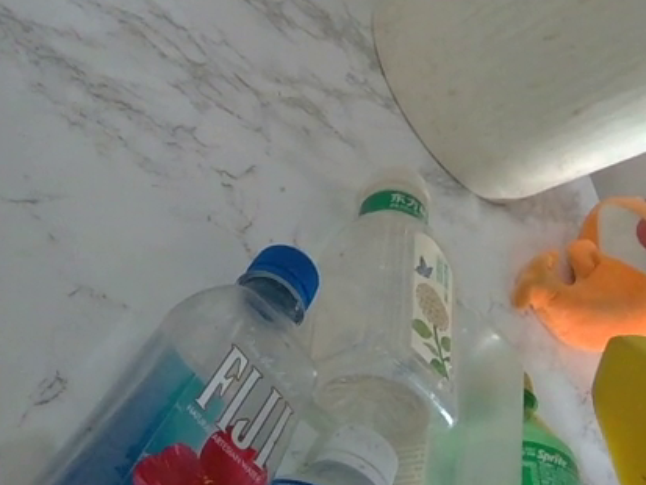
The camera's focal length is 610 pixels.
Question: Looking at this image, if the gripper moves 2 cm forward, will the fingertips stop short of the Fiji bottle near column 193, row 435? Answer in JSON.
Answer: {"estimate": true}

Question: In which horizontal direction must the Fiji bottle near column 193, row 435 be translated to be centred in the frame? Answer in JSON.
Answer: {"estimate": "right"}

